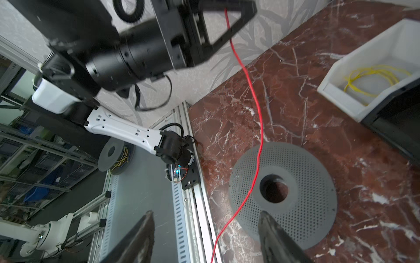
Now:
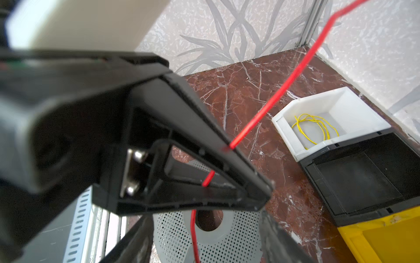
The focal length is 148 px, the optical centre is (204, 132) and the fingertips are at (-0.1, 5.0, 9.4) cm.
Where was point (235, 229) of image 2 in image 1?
[302, 196]
